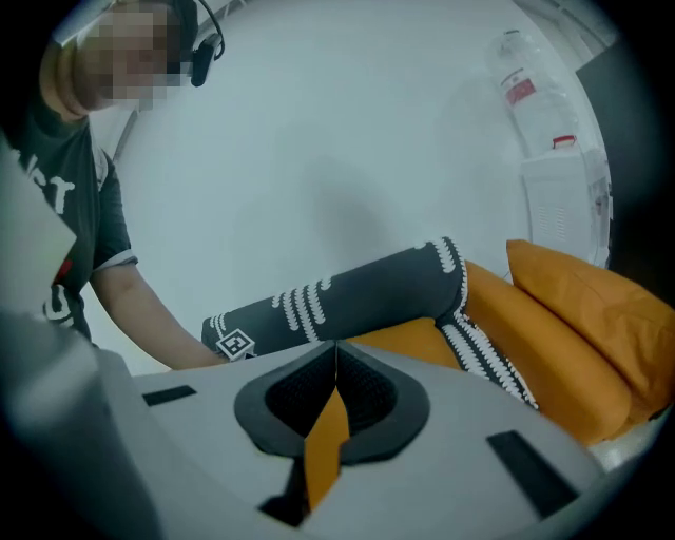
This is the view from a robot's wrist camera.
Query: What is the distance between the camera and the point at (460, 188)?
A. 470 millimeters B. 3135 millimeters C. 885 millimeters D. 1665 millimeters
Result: A. 470 millimeters
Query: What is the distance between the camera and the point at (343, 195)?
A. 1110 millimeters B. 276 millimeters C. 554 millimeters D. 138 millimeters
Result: C. 554 millimeters
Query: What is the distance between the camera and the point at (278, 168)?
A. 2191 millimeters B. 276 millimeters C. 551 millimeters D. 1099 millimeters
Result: C. 551 millimeters
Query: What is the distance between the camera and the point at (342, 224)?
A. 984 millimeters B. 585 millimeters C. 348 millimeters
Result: B. 585 millimeters
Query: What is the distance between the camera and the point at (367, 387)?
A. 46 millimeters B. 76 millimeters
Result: B. 76 millimeters
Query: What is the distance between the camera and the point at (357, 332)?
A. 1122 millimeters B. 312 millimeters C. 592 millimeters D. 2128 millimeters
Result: C. 592 millimeters
